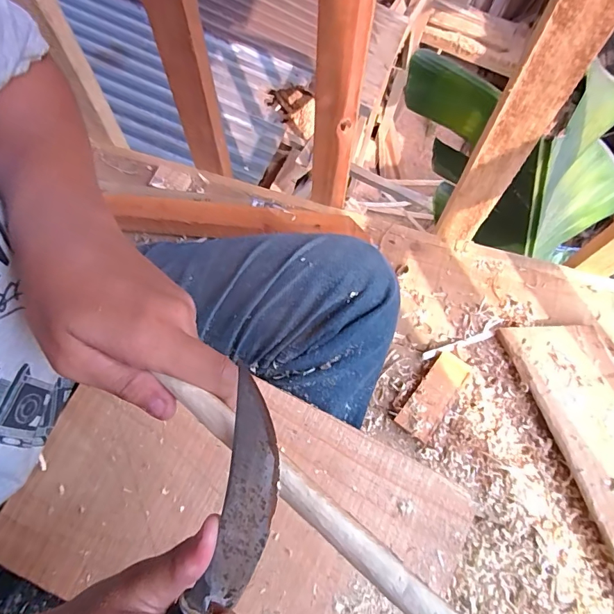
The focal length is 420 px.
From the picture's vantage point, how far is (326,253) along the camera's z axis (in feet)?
1.179

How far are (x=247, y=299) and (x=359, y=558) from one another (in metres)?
0.236

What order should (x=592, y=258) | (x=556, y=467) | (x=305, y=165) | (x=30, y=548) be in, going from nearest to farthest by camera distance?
(x=30, y=548), (x=556, y=467), (x=592, y=258), (x=305, y=165)

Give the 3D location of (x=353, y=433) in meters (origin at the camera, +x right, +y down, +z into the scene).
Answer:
(0.038, 0.102, 0.336)

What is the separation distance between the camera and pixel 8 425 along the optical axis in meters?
0.250

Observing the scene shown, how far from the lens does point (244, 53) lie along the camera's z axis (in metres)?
1.997

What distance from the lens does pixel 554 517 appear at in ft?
1.594

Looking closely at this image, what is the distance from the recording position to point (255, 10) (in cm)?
220.1

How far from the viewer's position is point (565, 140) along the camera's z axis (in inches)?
30.56

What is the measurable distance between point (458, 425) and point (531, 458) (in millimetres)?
93

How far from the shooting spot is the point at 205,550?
179 mm

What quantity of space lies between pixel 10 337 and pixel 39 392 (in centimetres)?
4.7

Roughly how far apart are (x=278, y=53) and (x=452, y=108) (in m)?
1.558

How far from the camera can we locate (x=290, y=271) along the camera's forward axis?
0.360 meters

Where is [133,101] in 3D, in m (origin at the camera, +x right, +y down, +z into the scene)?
(-0.734, -0.868, 1.754)

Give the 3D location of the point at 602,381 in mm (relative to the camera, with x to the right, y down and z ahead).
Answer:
(375, 95, 528)

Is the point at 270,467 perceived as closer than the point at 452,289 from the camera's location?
Yes

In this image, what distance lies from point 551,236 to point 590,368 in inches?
26.57

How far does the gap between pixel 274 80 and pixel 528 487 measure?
199.1 cm

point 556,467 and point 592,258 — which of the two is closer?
point 556,467

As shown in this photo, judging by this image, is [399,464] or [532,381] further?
[532,381]

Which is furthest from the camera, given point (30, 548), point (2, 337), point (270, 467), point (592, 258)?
point (592, 258)

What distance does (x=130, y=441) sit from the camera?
0.321 metres
